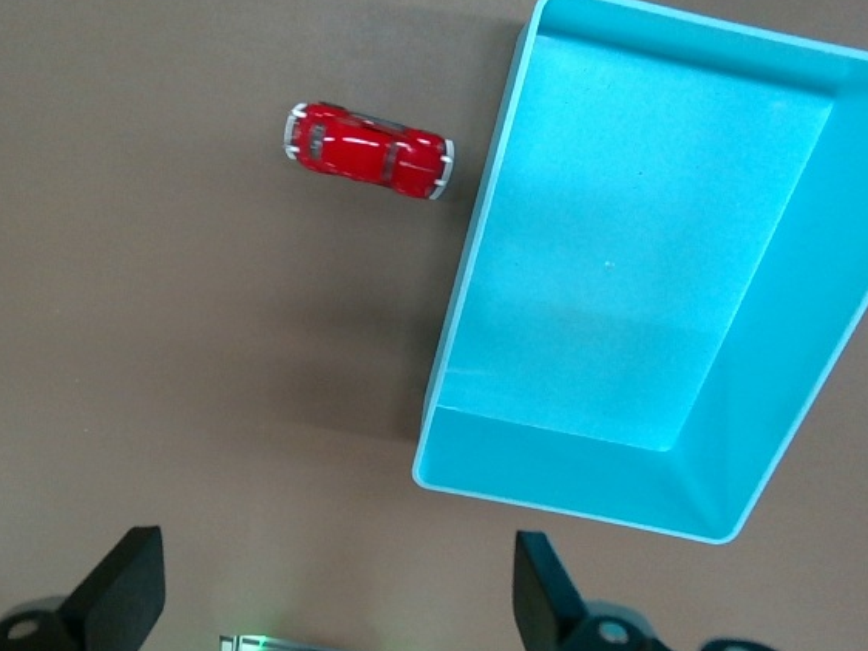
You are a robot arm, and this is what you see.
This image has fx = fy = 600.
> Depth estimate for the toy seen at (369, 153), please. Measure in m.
0.401 m
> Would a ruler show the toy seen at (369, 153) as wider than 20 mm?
yes
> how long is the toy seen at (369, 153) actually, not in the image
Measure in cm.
11.9 cm
